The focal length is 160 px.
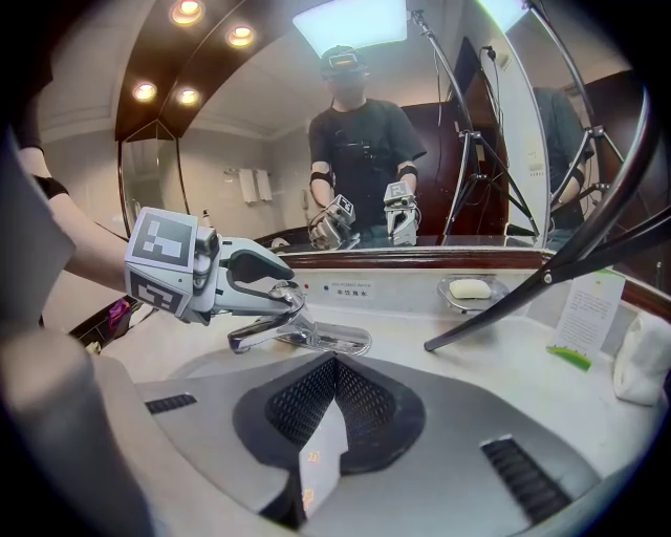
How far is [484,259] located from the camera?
19.6cm

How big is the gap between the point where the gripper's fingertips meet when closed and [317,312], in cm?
25.4

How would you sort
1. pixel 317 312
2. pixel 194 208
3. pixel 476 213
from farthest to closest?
pixel 194 208, pixel 476 213, pixel 317 312

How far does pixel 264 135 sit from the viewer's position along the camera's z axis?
4.865 ft

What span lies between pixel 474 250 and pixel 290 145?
2.127 meters

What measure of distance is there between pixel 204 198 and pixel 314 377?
166.5 cm

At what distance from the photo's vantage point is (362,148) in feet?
2.097

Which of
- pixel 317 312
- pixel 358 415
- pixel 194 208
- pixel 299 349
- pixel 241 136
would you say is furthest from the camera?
pixel 241 136

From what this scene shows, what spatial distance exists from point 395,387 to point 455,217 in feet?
1.346

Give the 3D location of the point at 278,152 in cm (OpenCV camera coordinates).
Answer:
(-71.5, -145.0, 161.3)

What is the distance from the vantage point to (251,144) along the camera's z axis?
138.9 centimetres

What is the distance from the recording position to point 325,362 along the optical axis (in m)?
0.094

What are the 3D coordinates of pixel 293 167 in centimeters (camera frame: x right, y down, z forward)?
(-51.7, -122.7, 164.6)

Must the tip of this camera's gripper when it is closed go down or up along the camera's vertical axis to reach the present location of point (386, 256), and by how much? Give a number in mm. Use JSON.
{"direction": "up", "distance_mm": 78}

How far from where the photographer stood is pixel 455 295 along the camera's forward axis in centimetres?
18.8

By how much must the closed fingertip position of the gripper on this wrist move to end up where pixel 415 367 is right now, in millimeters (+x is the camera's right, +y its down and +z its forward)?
(117, 82, 81)

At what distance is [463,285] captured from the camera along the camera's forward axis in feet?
0.618

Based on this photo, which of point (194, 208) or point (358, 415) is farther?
point (194, 208)

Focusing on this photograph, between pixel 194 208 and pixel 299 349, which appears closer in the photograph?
pixel 299 349

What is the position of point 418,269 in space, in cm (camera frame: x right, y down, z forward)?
(13.5, -0.3, 24.4)

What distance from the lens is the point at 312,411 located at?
3.12 inches

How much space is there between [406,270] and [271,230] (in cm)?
183.7

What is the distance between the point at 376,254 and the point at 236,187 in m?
1.712

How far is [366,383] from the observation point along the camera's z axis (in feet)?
0.248

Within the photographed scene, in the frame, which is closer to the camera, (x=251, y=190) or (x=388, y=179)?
(x=388, y=179)

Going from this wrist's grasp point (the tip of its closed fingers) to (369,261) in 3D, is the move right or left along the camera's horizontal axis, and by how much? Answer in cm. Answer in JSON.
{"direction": "right", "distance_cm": 6.5}

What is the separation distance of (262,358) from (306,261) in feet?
0.675
